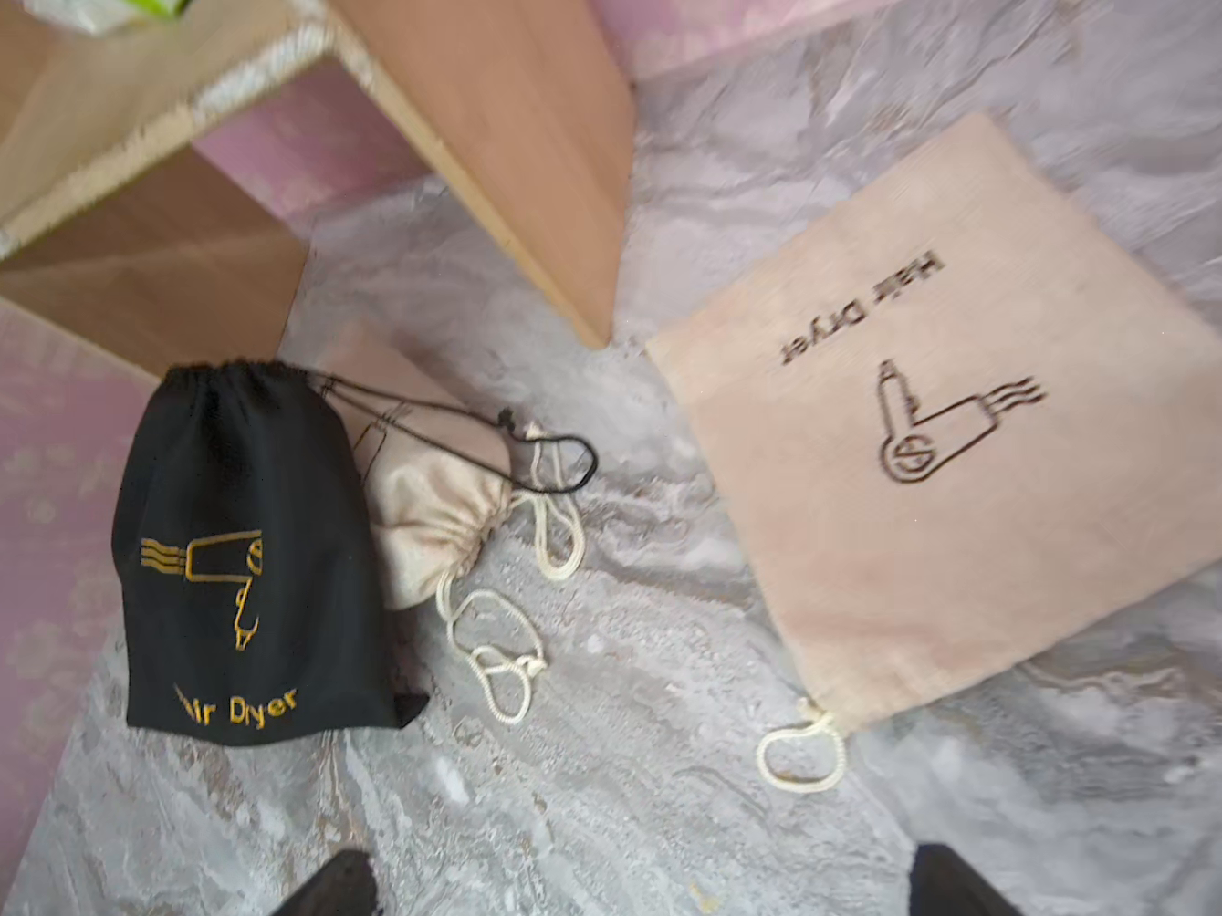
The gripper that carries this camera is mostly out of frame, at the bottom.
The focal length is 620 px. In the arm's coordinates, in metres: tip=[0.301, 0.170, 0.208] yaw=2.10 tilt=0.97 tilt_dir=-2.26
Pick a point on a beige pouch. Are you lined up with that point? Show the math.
Beige pouch: pixel (993, 442)
Where the gripper would land if it went straight down: (845, 853)
Error right in the image ≈ 0.086 m
Error up in the image ≈ 0.158 m
Image right, in the arm's axes = (cos(yaw), sin(yaw)) = (cos(2.10), sin(2.10)) = (-0.505, 0.863)
Image up, in the arm's axes = (-sin(yaw), cos(yaw)) = (-0.863, -0.505)
Move = error right × image right + error up × image up = 0.086 × (-0.505, 0.863) + 0.158 × (-0.863, -0.505) = (-0.180, -0.006) m
Goal = tip + move = (0.301, 0.170) + (-0.180, -0.006) = (0.121, 0.164) m
Length of the move = √((-0.180)² + (-0.006)²) = 0.180 m
Lined up (within 0.02 m)? 0.180 ≥ 0.02, so no
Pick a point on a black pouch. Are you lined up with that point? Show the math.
Black pouch: pixel (245, 546)
Where the gripper would land if it went straight down: (845, 853)
Error right in the image ≈ -0.297 m
Error up in the image ≈ 0.142 m
Image right, in the arm's axes = (cos(yaw), sin(yaw)) = (cos(2.10), sin(2.10)) = (-0.505, 0.863)
Image up, in the arm's axes = (-sin(yaw), cos(yaw)) = (-0.863, -0.505)
Move = error right × image right + error up × image up = -0.297 × (-0.505, 0.863) + 0.142 × (-0.863, -0.505) = (0.027, -0.328) m
Goal = tip + move = (0.301, 0.170) + (0.027, -0.328) = (0.328, -0.158) m
Length of the move = √(0.027² + (-0.328)²) = 0.329 m
Lined up (within 0.02 m)? 0.329 ≥ 0.02, so no
